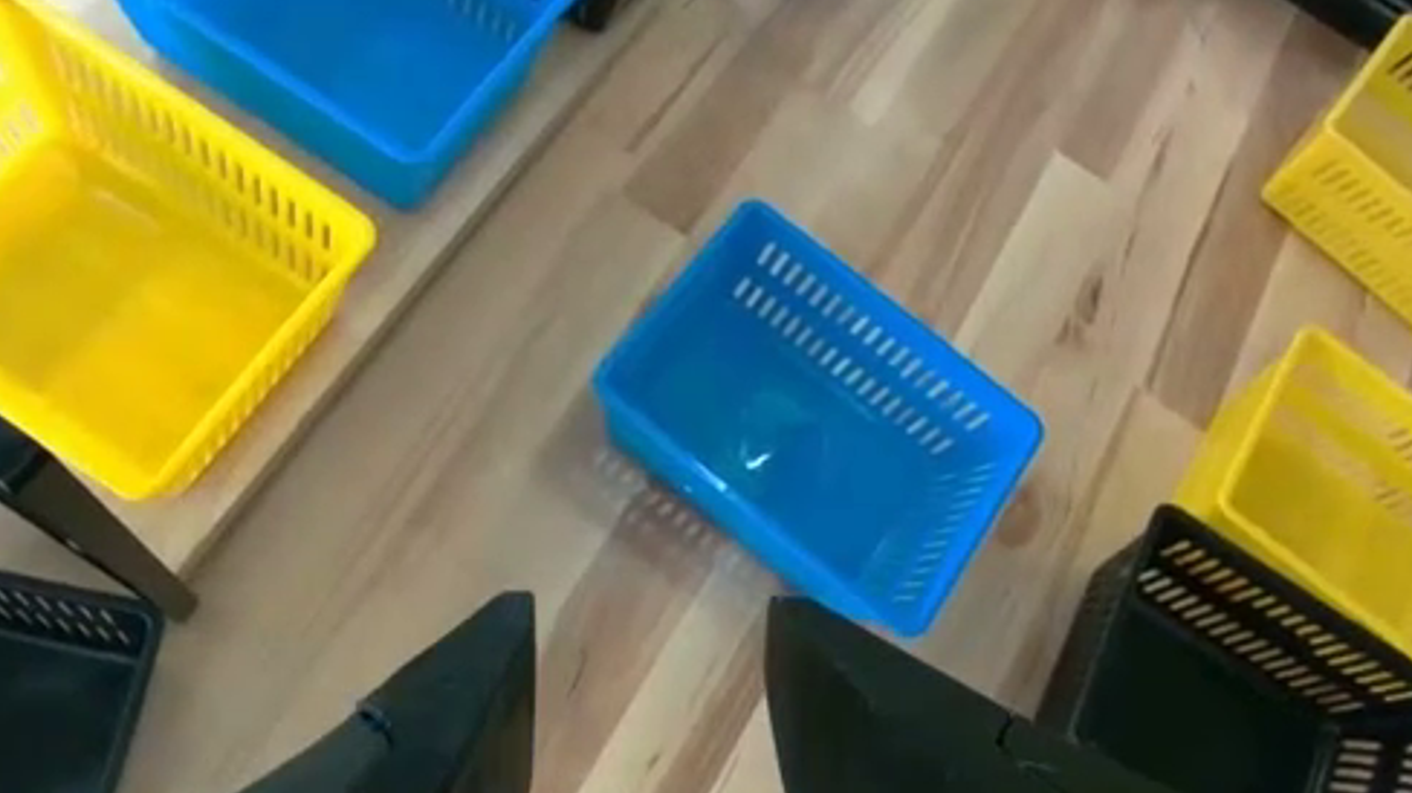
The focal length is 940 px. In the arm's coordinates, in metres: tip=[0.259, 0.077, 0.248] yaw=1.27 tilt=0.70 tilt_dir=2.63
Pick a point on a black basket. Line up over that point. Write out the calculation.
Black basket: at (1228, 687)
Going straight down, the gripper lands at: (494, 752)
Gap right in the image ≈ 0.333 m
Gap up in the image ≈ 0.029 m
Image right, in the arm's axes = (cos(yaw), sin(yaw)) = (cos(1.27), sin(1.27)) = (0.296, 0.955)
Image up, in the arm's axes = (-sin(yaw), cos(yaw)) = (-0.955, 0.296)
Move = gap right · image right + gap up · image up = 0.333 · (0.296, 0.955) + 0.029 · (-0.955, 0.296) = (0.071, 0.327) m
New position = tip + move = (0.259, 0.077) + (0.071, 0.327) = (0.330, 0.404) m
Distance to move = √(0.071² + 0.327²) = 0.335 m
Lined up before the move (within 0.02 m)? 0.335 ≥ 0.02, so no
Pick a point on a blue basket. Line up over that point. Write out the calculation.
Blue basket: at (797, 406)
Going straight down, the gripper lands at: (494, 752)
Gap right in the image ≈ 0.133 m
Gap up in the image ≈ 0.152 m
Image right, in the arm's axes = (cos(yaw), sin(yaw)) = (cos(1.27), sin(1.27)) = (0.296, 0.955)
Image up, in the arm's axes = (-sin(yaw), cos(yaw)) = (-0.955, 0.296)
Move = gap right · image right + gap up · image up = 0.133 · (0.296, 0.955) + 0.152 · (-0.955, 0.296) = (-0.106, 0.172) m
New position = tip + move = (0.259, 0.077) + (-0.106, 0.172) = (0.153, 0.249) m
Distance to move = √((-0.106)² + 0.172²) = 0.202 m
Lined up before the move (within 0.02 m)? 0.202 ≥ 0.02, so no
